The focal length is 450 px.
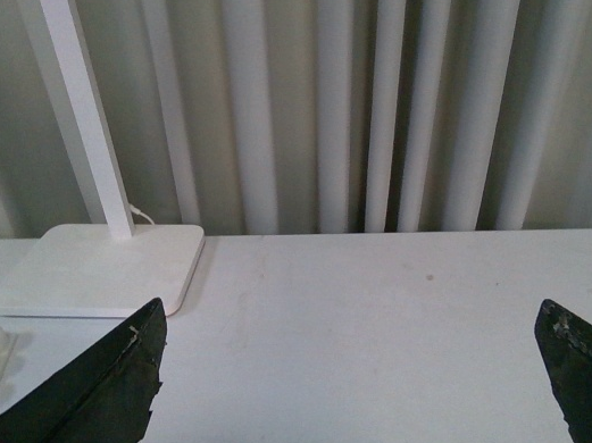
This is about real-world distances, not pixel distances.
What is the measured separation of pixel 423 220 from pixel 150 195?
1.301ft

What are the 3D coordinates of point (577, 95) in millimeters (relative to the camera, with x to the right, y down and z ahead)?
(362, -161, 565)

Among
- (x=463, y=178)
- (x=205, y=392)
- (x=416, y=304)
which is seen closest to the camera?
(x=205, y=392)

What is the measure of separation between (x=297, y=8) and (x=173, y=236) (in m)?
0.316

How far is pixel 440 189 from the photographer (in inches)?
24.64

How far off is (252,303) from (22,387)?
0.227 m

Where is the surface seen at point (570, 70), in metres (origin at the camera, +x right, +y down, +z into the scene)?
(0.337, -0.184, 0.538)

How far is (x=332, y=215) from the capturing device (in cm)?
64.1

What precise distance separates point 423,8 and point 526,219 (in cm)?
37.2

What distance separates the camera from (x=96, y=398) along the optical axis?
2.90 inches

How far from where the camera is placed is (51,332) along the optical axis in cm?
46.9

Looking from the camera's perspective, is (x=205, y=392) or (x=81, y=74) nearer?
(x=205, y=392)

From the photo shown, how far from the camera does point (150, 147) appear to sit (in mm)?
612

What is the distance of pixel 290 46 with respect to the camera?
0.535m

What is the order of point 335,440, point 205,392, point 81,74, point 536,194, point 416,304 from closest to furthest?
1. point 335,440
2. point 205,392
3. point 81,74
4. point 416,304
5. point 536,194

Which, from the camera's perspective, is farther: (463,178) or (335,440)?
(463,178)

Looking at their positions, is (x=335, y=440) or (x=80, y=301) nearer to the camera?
(x=335, y=440)

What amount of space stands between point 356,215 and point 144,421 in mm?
571

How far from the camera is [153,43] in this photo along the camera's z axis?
506mm

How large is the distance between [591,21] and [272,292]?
1.613 feet

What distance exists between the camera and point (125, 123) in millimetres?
594

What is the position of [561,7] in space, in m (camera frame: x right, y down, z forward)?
(0.296, -0.239, 0.487)

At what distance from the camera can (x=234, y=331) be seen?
0.469m
